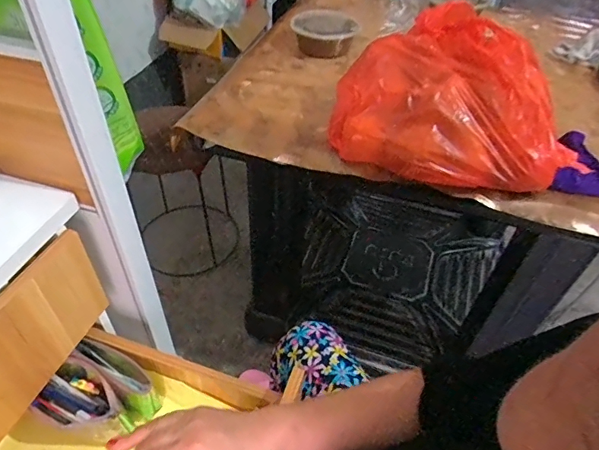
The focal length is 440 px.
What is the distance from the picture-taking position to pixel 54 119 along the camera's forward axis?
0.48 metres

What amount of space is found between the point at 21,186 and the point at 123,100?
0.17 meters

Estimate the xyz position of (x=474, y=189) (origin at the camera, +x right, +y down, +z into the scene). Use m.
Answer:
(0.244, -0.049, 0.631)

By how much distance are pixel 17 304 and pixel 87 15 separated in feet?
1.07

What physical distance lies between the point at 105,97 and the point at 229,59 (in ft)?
4.78

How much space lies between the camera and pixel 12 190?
549 millimetres

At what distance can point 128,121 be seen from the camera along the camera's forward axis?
22.98 inches

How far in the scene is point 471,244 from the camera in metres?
1.52

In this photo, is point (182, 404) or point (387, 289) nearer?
point (182, 404)

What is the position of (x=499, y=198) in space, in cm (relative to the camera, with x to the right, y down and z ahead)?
(28.2, -3.7, 64.2)

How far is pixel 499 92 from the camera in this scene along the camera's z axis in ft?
2.04

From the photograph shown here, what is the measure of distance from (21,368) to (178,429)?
0.26 metres

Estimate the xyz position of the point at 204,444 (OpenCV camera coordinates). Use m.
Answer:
(-0.080, 0.184, 0.358)

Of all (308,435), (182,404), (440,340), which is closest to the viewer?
(308,435)

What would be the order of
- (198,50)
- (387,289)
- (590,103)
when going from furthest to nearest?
1. (198,50)
2. (387,289)
3. (590,103)

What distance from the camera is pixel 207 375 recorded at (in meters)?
0.63

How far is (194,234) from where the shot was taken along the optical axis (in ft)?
5.26

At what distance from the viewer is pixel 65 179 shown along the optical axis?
54.6 centimetres

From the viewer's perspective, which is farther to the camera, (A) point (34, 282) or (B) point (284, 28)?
(B) point (284, 28)

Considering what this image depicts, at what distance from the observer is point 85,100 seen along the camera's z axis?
481 mm

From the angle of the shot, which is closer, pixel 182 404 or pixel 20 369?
pixel 20 369

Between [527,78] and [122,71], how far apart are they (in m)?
1.56

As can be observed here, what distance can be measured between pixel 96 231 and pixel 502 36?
638 mm
